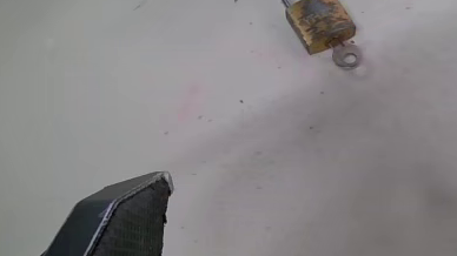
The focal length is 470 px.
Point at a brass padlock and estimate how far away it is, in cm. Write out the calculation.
Pixel: (318, 18)
Edges: (298, 36), (343, 7)
Span in pixels = √((343 - 298)² + (36 - 7)²) = 54 px
Real span ≈ 2.4 cm
Distance from the camera = focal length × real span / span in pixels = 470 × 2.4 / 54 = 20.9 cm
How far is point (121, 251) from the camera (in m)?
0.074
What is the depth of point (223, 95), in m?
0.199
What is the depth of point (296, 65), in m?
0.204
